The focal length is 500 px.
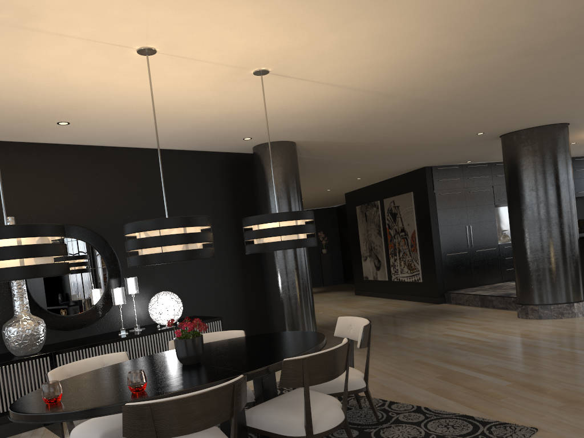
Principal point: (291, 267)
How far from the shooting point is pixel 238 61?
3.45m

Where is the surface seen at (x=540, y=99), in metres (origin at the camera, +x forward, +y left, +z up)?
(5.52, -2.72, 1.84)

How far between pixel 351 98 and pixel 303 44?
1.43 m

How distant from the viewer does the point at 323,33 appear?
3.15 meters

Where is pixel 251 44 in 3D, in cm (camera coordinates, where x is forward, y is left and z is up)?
(319, 26, 141)

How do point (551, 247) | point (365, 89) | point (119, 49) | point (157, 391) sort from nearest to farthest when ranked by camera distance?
point (157, 391) → point (119, 49) → point (365, 89) → point (551, 247)

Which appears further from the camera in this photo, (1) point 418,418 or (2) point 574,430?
(1) point 418,418

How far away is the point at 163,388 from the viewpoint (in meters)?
2.63

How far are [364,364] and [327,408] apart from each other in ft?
9.07

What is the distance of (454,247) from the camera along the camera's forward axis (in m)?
10.1

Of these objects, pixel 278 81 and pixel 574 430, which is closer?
pixel 574 430

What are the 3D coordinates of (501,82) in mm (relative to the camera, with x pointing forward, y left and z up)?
(4686, -1951, 1720)

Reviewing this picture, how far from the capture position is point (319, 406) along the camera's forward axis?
3129 millimetres

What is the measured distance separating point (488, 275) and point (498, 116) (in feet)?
16.1

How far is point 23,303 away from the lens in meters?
4.38

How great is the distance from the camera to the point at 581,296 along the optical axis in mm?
7150

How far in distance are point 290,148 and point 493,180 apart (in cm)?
593

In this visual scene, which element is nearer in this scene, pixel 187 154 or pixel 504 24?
pixel 504 24

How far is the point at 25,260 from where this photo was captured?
2434 millimetres

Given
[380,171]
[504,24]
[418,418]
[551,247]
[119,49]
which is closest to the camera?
[119,49]

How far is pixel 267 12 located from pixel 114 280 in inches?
136

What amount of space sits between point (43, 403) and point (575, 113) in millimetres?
6813

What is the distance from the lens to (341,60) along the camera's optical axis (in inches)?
144
